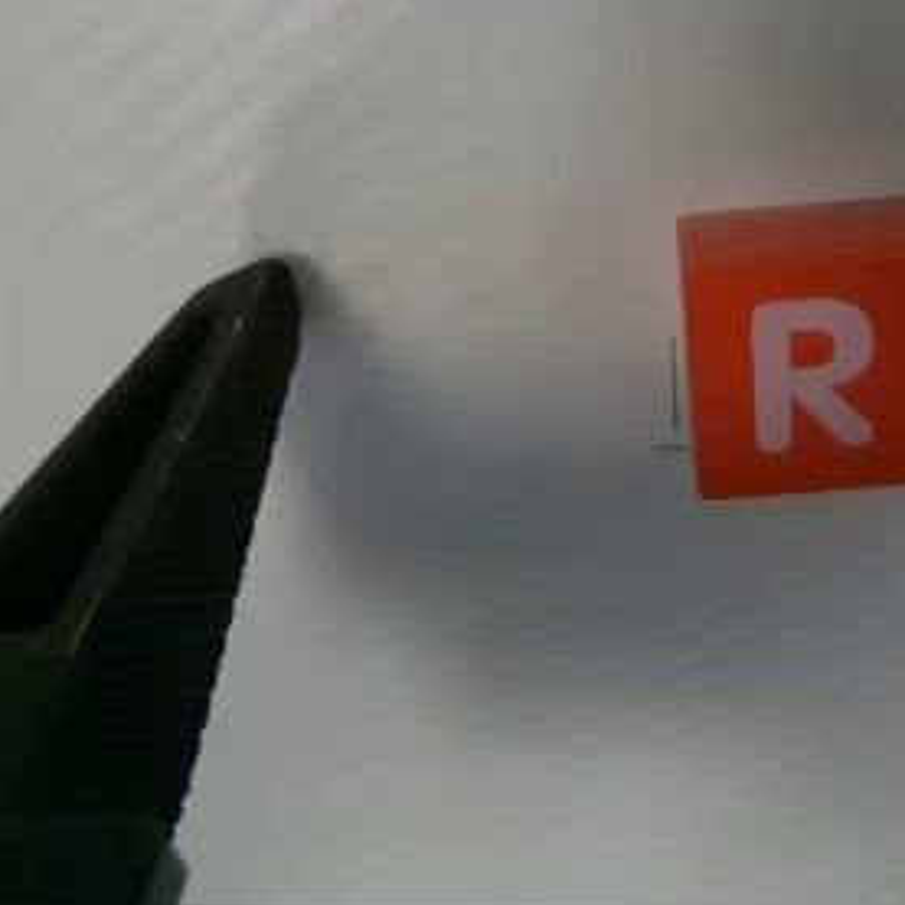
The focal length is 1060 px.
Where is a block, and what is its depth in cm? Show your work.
Location: (831, 282)
Edges: (822, 203), (843, 489)
Size in the image = √((843 − 822)² + (489 − 203)²) = 287 px
True size ≈ 3.1 cm
Distance = focal length × true size / size in the image = 1060 × 3.1 / 287 = 11.4 cm
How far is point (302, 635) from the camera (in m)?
0.145
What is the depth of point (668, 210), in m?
0.120
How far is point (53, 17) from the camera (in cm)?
11.2
